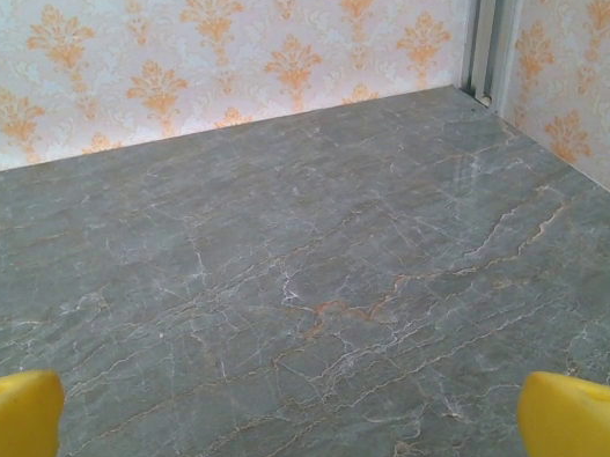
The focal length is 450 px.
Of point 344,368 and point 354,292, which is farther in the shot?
point 354,292

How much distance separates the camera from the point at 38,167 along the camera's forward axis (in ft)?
1.37

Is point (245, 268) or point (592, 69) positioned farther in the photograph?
point (592, 69)

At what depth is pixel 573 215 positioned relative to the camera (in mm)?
286

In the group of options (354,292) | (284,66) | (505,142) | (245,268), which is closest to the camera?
(354,292)

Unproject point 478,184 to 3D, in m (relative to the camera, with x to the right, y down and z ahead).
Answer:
(0.123, -0.031, 0.323)

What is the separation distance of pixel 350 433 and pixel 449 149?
252mm

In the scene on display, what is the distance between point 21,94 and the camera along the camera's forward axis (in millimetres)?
426

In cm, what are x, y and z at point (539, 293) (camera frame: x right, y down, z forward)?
(12.2, 3.4, 23.8)

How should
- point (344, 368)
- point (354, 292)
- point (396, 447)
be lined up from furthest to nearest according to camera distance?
point (354, 292)
point (344, 368)
point (396, 447)

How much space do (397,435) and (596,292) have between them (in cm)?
13.3

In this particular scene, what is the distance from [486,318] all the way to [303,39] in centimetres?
34.3

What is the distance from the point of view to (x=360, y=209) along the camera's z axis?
31.2 cm

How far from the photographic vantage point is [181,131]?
479 mm

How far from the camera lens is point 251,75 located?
18.36 inches

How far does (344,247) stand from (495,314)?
0.310 feet

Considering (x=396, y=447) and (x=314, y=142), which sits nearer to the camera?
(x=396, y=447)

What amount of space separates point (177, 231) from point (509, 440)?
0.23 meters

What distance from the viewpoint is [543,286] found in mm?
241

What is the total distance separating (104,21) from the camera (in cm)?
40.8

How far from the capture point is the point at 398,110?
436 millimetres

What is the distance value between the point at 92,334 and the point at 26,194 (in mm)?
200

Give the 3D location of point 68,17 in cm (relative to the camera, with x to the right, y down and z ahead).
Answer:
(-21.5, -19.2, 40.0)
